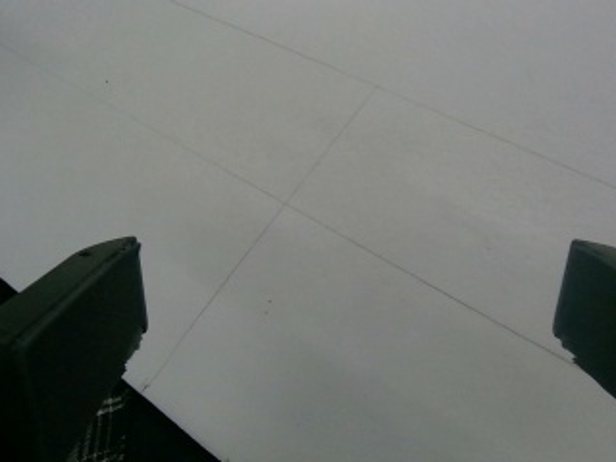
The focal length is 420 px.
I need the actual distance from the surface at (237,314) to the surface at (179,345), not the on-screen one. Tell me briefly.
Answer:
My estimate is 29 millimeters.
What is the distance between the camera and the surface at (539,212)? Tell me briefly.
Answer:
Close to 203 millimeters.
Which is more close to camera, the surface at (324,120) or the surface at (607,326)? Tell me briefly.
Answer:
That's the surface at (607,326).
depth from camera for the surface at (179,345)
Tell me briefly.
Answer:
It's 190 millimeters away.
